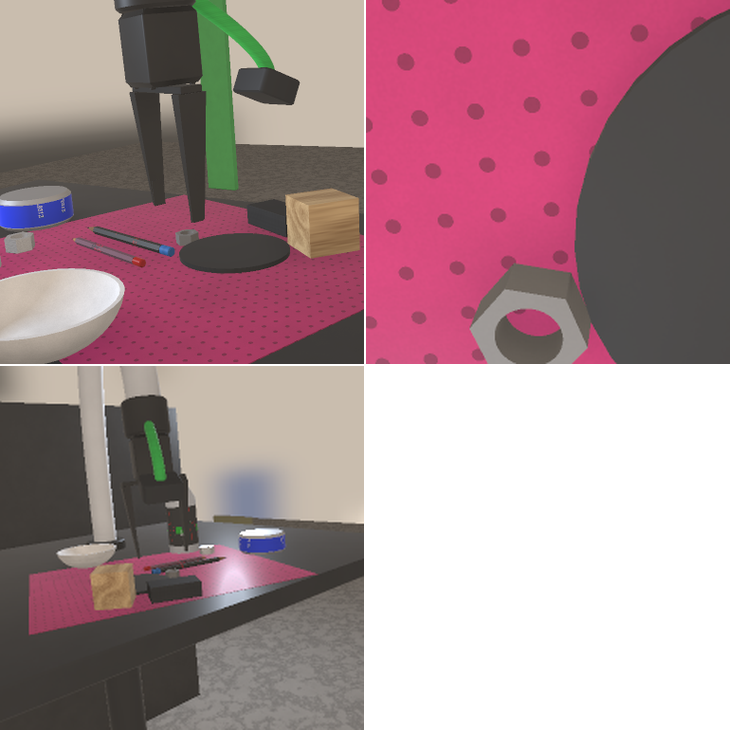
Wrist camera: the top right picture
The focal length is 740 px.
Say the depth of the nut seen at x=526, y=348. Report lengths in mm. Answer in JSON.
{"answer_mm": 146}
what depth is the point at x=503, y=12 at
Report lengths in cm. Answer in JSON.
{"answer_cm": 12.6}
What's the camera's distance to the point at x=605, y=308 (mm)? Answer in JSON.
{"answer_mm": 141}
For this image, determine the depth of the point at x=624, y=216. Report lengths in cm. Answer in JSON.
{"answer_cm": 13.3}
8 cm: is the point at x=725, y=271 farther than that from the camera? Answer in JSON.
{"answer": true}
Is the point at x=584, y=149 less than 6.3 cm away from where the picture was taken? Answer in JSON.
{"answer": false}
